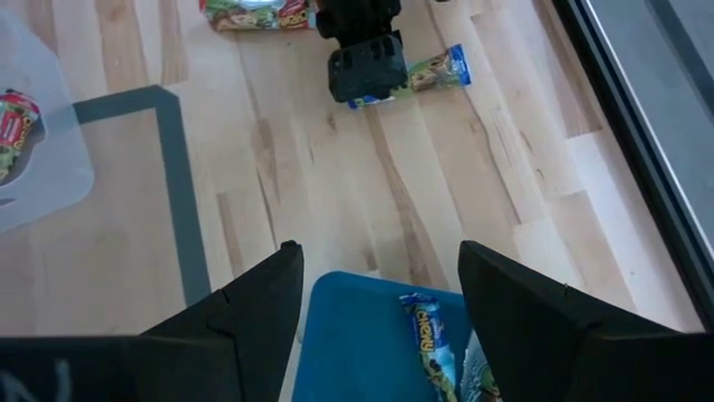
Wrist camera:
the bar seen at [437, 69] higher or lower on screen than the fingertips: higher
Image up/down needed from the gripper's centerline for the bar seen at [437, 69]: up
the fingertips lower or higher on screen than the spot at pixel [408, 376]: higher
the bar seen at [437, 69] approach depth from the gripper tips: 11.4 inches
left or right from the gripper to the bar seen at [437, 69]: right
